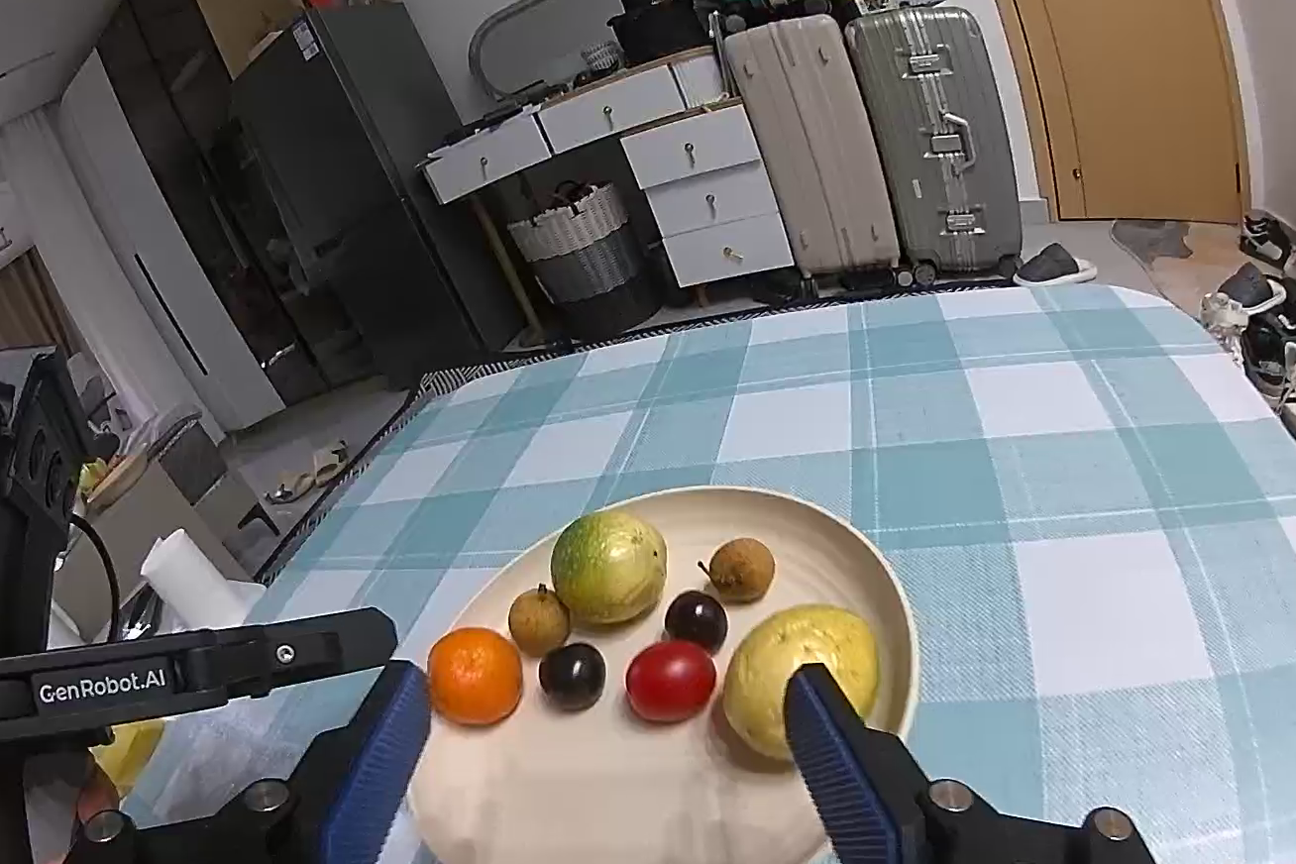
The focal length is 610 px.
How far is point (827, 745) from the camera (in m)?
0.095
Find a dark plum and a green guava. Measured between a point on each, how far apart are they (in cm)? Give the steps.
Dark plum: pixel (572, 675), depth ~ 23.7 cm
Green guava: pixel (609, 568), depth ~ 24.8 cm
Difference in the image plane ~ 4.5 cm
Depth difference = 24.8 - 23.7 = 1.1 cm
Distance = sqrt(difference in the image plane**2 + depth difference**2) = sqrt(4.5**2 + 1.1**2) = 4.6 cm
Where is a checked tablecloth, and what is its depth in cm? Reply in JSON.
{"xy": [1075, 531], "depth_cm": 20.9}
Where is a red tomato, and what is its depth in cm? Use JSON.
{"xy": [671, 680], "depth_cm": 21.0}
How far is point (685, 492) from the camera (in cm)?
29.0
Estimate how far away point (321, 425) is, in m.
2.762
